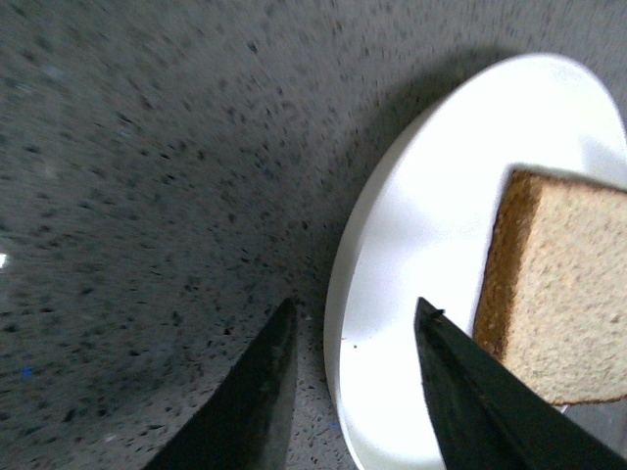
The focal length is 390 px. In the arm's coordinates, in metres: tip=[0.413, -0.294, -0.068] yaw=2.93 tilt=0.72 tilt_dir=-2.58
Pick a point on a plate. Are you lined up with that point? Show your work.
Plate: pixel (536, 110)
Spot straight below the gripper: (298, 294)
Gap right in the image ~ 0.105 m
Gap up in the image ~ 0.073 m
Image right, in the arm's axes = (cos(yaw), sin(yaw)) = (cos(2.93), sin(2.93)) = (-0.978, 0.210)
Image up, in the arm's axes = (-sin(yaw), cos(yaw)) = (-0.210, -0.978)
Move = gap right * image right + gap up * image up = 0.105 * (-0.978, 0.210) + 0.073 * (-0.210, -0.978) = (-0.118, -0.049) m
New position = tip + move = (0.413, -0.294) + (-0.118, -0.049) = (0.295, -0.343) m
Length of the move = sqrt((-0.118)**2 + (-0.049)**2) = 0.128 m
Lined up (within 0.02 m)? 0.128 >= 0.02, so no
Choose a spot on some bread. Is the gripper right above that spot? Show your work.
Bread: pixel (552, 315)
Spot straight below the gripper: (298, 294)
Gap right in the image ~ 0.112 m
Gap up in the image ~ -0.015 m
Image right, in the arm's axes = (cos(yaw), sin(yaw)) = (cos(2.93), sin(2.93)) = (-0.978, 0.210)
Image up, in the arm's axes = (-sin(yaw), cos(yaw)) = (-0.210, -0.978)
Move = gap right * image right + gap up * image up = 0.112 * (-0.978, 0.210) + (-0.015) * (-0.210, -0.978) = (-0.106, 0.038) m
New position = tip + move = (0.413, -0.294) + (-0.106, 0.038) = (0.307, -0.256) m
Length of the move = sqrt((-0.106)**2 + 0.038**2) = 0.113 m
Lined up (within 0.02 m)? 0.113 >= 0.02, so no
